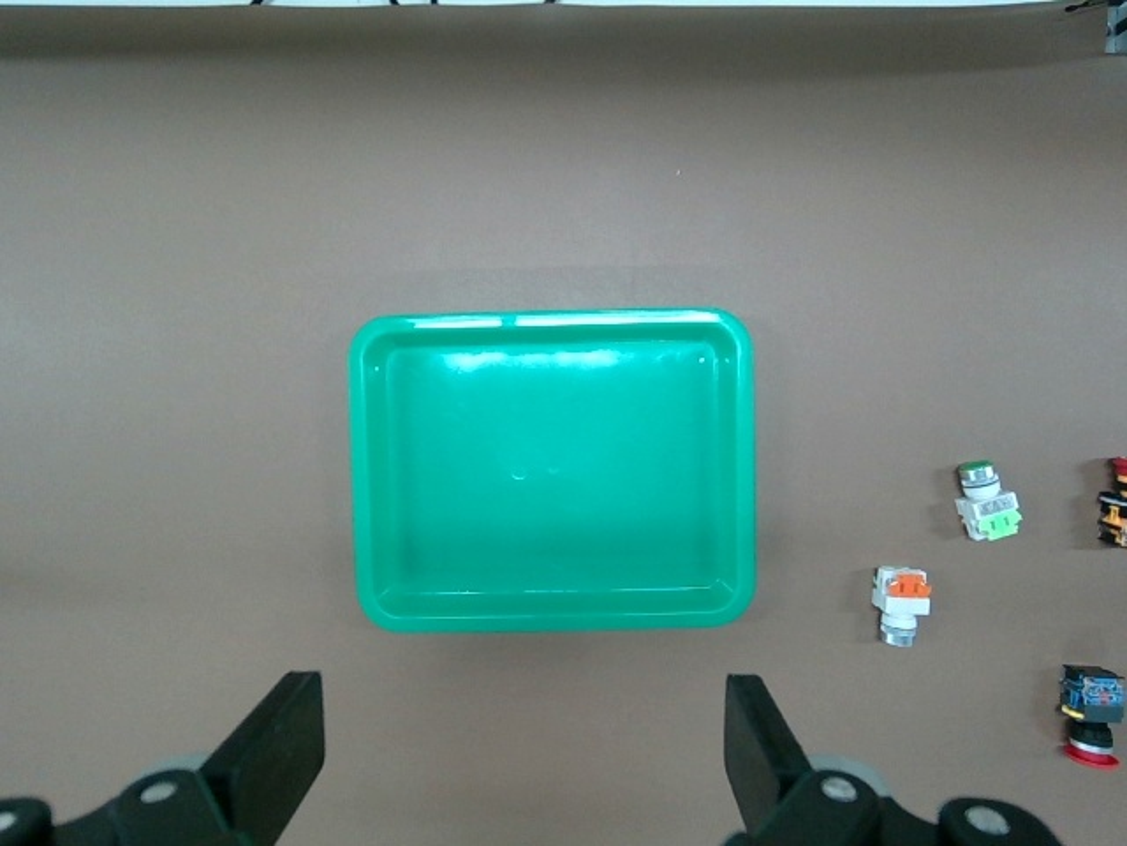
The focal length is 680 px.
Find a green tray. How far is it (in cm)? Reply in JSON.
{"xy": [553, 466], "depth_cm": 59.0}
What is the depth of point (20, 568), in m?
0.599
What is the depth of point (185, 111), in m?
0.580
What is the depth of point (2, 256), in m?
0.587
